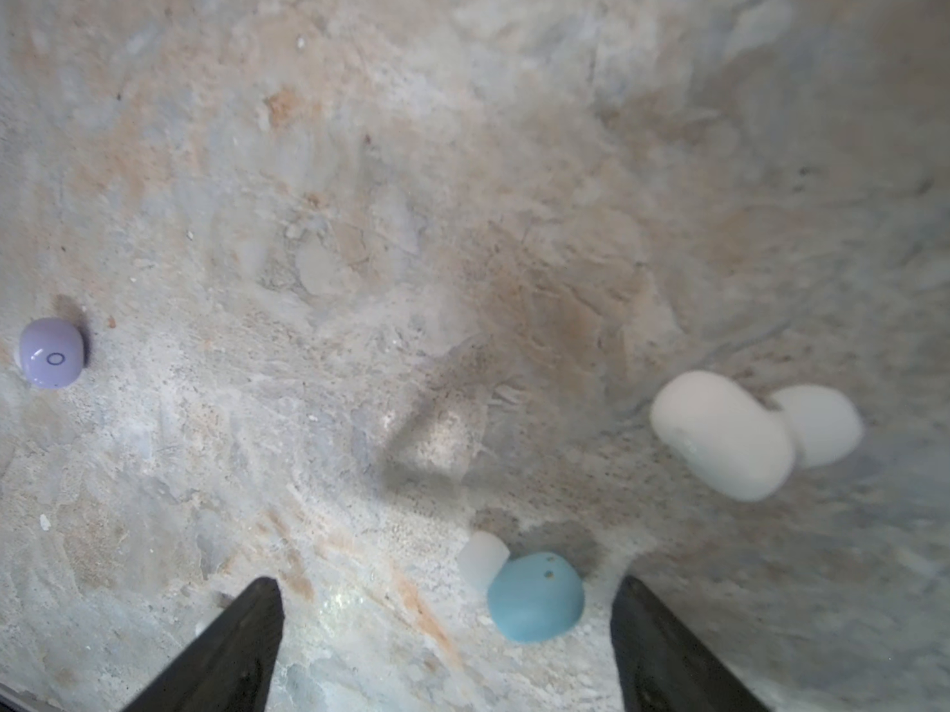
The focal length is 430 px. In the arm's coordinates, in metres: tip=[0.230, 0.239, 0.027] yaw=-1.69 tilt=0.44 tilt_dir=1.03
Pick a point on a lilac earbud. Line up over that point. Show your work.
Lilac earbud: pixel (51, 343)
Going straight down, the gripper lands at: (458, 555)
Offset right in the picture: about -0.127 m
Offset up in the picture: about 0.042 m
Picture right, in the arm's axes = (cos(yaw), sin(yaw)) = (cos(-1.69), sin(-1.69)) = (-0.119, -0.993)
Picture up, in the arm's axes = (-sin(yaw), cos(yaw)) = (0.993, -0.119)
Move = offset right * picture right + offset up * picture up = -0.127 * (-0.119, -0.993) + 0.042 * (0.993, -0.119) = (0.057, 0.121) m
Target = tip + move = (0.230, 0.239) + (0.057, 0.121) = (0.287, 0.360) m
Length of the move = sqrt(0.057^2 + 0.121^2) = 0.134 m
Lined up already (within 0.02 m)? 0.134 >= 0.02, so no
